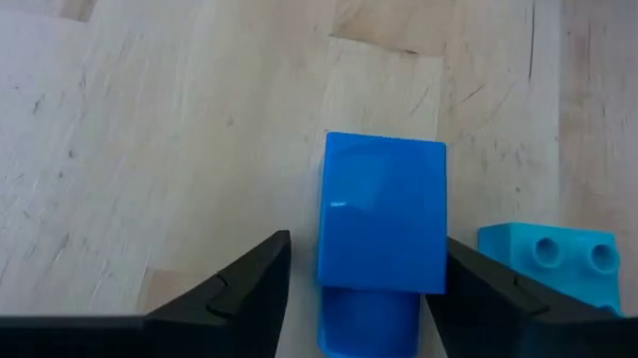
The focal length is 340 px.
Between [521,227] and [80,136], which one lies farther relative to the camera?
[80,136]

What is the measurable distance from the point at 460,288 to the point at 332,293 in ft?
0.10

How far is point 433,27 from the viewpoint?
13.3cm

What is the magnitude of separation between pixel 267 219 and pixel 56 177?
0.230 feet

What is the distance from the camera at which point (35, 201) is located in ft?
0.36

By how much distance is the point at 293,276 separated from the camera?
0.359 feet

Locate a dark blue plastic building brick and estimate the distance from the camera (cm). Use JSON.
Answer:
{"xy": [382, 225], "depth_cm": 8.2}

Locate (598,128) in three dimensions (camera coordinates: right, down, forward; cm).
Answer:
(10.6, -1.9, 12.7)

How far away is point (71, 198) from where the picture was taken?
0.365 feet

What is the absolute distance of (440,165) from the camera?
0.09 metres

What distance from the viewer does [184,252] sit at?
0.11 metres

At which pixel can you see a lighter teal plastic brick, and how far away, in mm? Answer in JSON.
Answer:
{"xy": [545, 258], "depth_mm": 96}

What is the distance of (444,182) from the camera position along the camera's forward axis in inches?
3.37

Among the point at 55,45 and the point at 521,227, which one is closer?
the point at 521,227

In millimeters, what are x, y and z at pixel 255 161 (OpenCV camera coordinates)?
(-21, -6, 117)

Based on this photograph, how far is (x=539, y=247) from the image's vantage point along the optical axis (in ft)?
0.32

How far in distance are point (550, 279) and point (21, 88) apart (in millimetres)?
178

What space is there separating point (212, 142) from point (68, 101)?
0.169 feet

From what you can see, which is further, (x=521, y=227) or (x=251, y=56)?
(x=251, y=56)
